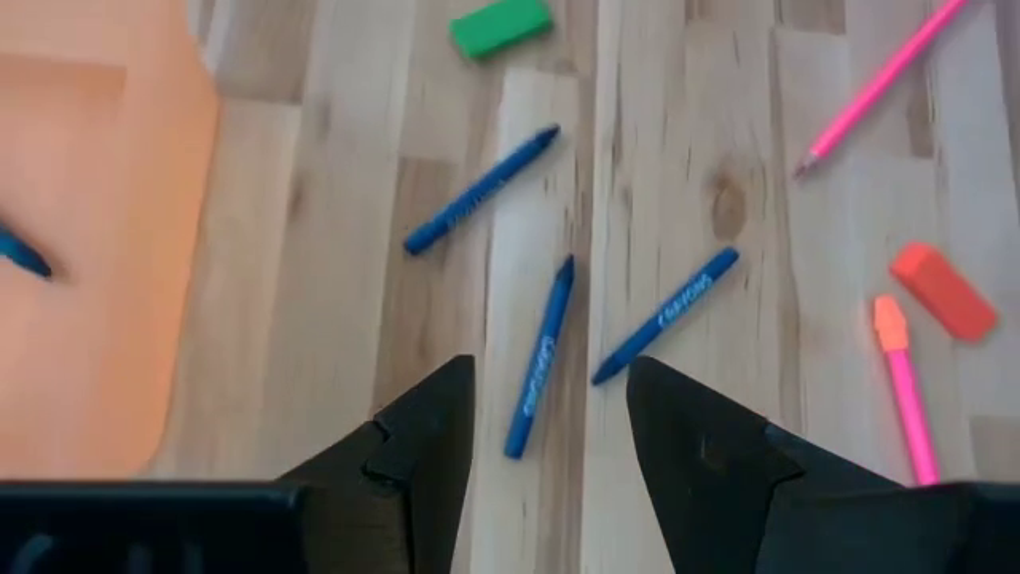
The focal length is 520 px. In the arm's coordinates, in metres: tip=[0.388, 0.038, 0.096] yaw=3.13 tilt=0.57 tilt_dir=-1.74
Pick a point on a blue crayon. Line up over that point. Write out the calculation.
Blue crayon: pixel (698, 284)
Where the gripper would land: (512, 392)
Error right in the image: about 0.081 m
Error up in the image: about 0.047 m
Image right, in the arm's axes = (cos(yaw), sin(yaw)) = (cos(3.13), sin(3.13)) = (-1.000, 0.012)
Image up, in the arm's axes = (-sin(yaw), cos(yaw)) = (-0.012, -1.000)
Move = error right * image right + error up * image up = 0.081 * (-1.000, 0.012) + 0.047 * (-0.012, -1.000) = (-0.082, -0.046) m
New position = tip + move = (0.388, 0.038) + (-0.082, -0.046) = (0.306, -0.008) m
Length of the move = sqrt((-0.082)^2 + (-0.046)^2) = 0.094 m
Lined up already (within 0.02 m)? 0.094 >= 0.02, so no
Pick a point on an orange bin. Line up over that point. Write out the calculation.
Orange bin: pixel (107, 90)
Where the gripper would land: (512, 392)
Error right in the image: about -0.174 m
Error up in the image: about 0.126 m
Image right, in the arm's axes = (cos(yaw), sin(yaw)) = (cos(3.13), sin(3.13)) = (-1.000, 0.012)
Image up, in the arm's axes = (-sin(yaw), cos(yaw)) = (-0.012, -1.000)
Move = error right * image right + error up * image up = -0.174 * (-1.000, 0.012) + 0.126 * (-0.012, -1.000) = (0.172, -0.128) m
New position = tip + move = (0.388, 0.038) + (0.172, -0.128) = (0.560, -0.090) m
Length of the move = sqrt(0.172^2 + (-0.128)^2) = 0.214 m
Lined up already (within 0.02 m)? 0.214 >= 0.02, so no
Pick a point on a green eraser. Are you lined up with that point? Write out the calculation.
Green eraser: pixel (504, 24)
Where the gripper would land: (512, 392)
Error right in the image: about -0.005 m
Error up in the image: about 0.168 m
Image right, in the arm's axes = (cos(yaw), sin(yaw)) = (cos(3.13), sin(3.13)) = (-1.000, 0.012)
Image up, in the arm's axes = (-sin(yaw), cos(yaw)) = (-0.012, -1.000)
Move = error right * image right + error up * image up = -0.005 * (-1.000, 0.012) + 0.168 * (-0.012, -1.000) = (0.003, -0.168) m
New position = tip + move = (0.388, 0.038) + (0.003, -0.168) = (0.391, -0.130) m
Length of the move = sqrt(0.003^2 + (-0.168)^2) = 0.168 m
Lined up (within 0.02 m)? 0.168 >= 0.02, so no
